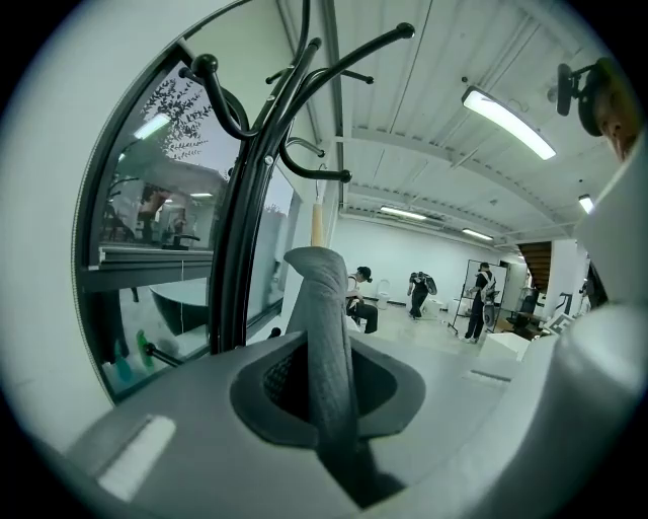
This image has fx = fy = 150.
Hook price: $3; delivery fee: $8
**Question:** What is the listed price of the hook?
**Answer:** $3

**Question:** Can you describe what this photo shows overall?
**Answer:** A wide-angle view shows a bright white room with a black stand with curved hooks by a window on the left. A grey gripper part fills the foreground. Several people are in the background, some standing and one seated.

**Question:** Camera distance of pixel x=328, y=213? Roughly is fine.
**Answer:** About 8 feet from the camera.

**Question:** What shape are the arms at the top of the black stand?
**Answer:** They are curved hooks with rounded ends.

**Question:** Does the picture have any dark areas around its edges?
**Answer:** Yes, the corners are black because of the round lens view.

